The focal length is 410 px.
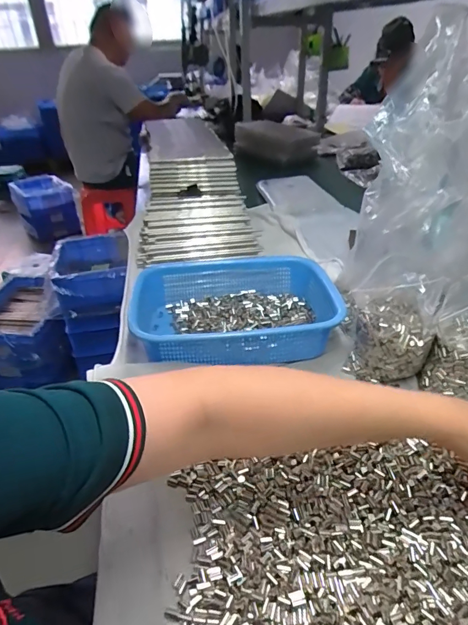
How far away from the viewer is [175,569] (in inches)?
13.45

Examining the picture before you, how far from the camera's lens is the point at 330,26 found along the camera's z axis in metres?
1.410

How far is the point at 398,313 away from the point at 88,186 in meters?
1.609

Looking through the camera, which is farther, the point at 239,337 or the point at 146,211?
the point at 146,211

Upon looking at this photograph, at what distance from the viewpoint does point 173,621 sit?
31.1 cm

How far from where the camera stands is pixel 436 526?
1.184 feet

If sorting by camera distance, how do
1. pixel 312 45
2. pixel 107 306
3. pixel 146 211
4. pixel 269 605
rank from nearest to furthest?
pixel 269 605, pixel 146 211, pixel 107 306, pixel 312 45

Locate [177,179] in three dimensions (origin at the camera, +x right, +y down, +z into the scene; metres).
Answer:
(-0.134, -0.315, 0.976)

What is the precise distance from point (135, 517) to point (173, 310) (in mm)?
335

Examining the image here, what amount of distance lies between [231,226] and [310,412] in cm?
58.3

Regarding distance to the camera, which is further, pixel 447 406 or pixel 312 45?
pixel 312 45

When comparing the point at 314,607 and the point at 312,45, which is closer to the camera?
the point at 314,607

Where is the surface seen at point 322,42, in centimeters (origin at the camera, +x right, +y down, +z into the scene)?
(33.8, -103.4, 156.8)

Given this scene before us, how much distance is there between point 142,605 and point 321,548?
0.152 meters

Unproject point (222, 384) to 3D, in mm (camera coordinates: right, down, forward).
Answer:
(-9, 54, 309)

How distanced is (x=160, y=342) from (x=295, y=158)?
100.2cm

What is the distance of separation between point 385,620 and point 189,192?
31.60 inches

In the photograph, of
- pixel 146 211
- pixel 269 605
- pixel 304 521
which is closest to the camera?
pixel 269 605

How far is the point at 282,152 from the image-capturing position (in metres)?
1.299

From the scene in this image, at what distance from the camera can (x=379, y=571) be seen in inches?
13.02

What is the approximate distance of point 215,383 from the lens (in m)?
0.309

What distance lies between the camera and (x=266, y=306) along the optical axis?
64.7 centimetres

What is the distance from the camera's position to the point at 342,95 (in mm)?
1957
